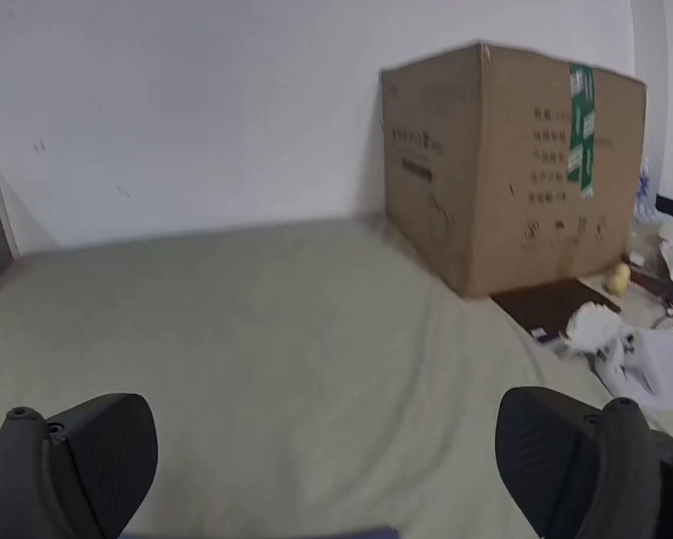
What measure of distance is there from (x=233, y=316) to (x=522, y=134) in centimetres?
65.1

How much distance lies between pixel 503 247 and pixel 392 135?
54.8cm

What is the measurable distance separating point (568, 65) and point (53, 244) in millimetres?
1687

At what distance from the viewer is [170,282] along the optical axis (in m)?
0.776

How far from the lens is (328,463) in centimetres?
36.7

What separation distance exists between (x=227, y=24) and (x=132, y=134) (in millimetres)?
480

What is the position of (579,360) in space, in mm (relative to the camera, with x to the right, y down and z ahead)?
(408, 161, 475)

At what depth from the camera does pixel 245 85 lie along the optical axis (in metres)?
0.949

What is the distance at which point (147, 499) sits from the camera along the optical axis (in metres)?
0.301

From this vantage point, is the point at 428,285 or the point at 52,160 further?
the point at 52,160

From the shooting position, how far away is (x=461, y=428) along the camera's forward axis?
39.9cm

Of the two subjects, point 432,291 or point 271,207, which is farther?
point 271,207

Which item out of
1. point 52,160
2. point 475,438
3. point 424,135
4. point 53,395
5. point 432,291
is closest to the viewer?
point 475,438

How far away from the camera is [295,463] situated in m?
0.368

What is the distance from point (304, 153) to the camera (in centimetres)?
108.3

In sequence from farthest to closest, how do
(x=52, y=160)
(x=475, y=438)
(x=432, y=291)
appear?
(x=52, y=160) > (x=432, y=291) > (x=475, y=438)

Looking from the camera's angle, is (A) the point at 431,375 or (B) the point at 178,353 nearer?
(A) the point at 431,375

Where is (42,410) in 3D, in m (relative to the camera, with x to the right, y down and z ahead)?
(-0.463, 0.241, 0.384)

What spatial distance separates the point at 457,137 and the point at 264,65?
0.679 m

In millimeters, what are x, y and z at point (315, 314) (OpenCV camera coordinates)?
(-40, 87, 651)

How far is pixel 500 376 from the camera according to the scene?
0.474 metres

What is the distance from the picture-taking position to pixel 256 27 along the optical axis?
0.866 meters

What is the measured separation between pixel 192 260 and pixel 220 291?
0.698ft
